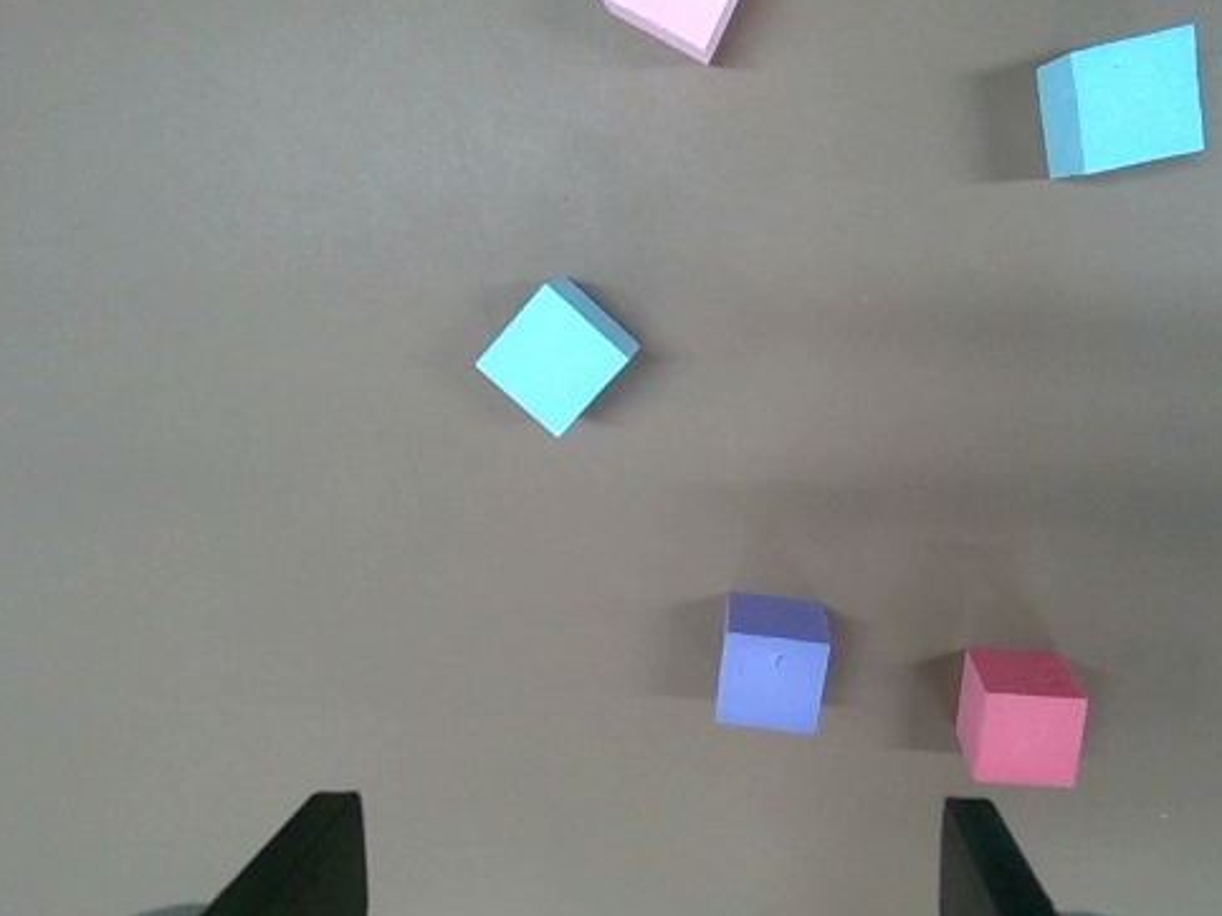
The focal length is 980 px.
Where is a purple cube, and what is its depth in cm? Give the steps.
Location: (775, 638)
Opposite edges: (766, 726), (782, 601)
Apparent size = sqrt((782 - 766)^2 + (726 - 601)^2) = 126 px
Actual size: about 7.6 cm
Depth = focal length * actual size / apparent size = 980 * 7.6 / 126 = 59.1 cm
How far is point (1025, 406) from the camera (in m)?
0.58
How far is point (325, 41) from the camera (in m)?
0.55
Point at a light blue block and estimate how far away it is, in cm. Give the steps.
Location: (562, 347)
Opposite edges: (515, 402), (598, 310)
Apparent size = sqrt((598 - 515)^2 + (402 - 310)^2) = 124 px
Actual size: about 6.8 cm
Depth = focal length * actual size / apparent size = 980 * 6.8 / 124 = 53.7 cm
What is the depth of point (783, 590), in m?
0.62
